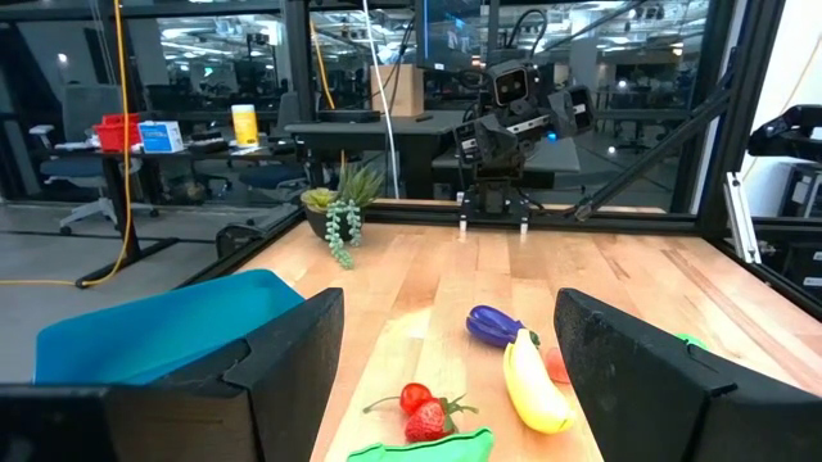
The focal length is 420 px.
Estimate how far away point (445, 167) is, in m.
1.01
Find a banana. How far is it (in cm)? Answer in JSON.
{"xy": [533, 386], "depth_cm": 30.6}
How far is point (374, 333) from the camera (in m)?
0.43
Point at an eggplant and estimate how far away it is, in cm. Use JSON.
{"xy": [495, 326], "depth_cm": 39.9}
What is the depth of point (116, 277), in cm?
245.1
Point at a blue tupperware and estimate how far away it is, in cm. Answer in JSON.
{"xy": [154, 329], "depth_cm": 38.1}
